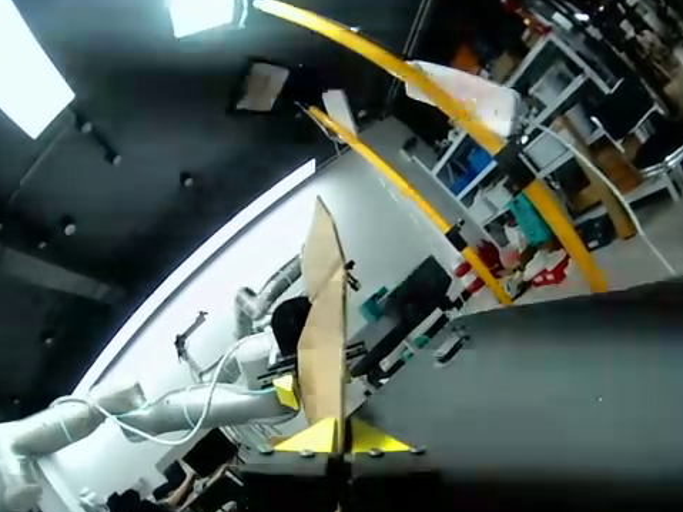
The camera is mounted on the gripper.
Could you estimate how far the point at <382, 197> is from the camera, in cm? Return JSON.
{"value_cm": 367.6}
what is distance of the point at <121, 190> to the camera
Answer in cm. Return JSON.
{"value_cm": 227.6}
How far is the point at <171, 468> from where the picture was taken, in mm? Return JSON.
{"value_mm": 2276}
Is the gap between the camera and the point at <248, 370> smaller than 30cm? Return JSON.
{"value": false}
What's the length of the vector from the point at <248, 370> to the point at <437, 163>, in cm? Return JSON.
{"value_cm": 363.6}
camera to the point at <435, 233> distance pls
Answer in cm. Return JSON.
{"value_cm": 354.2}
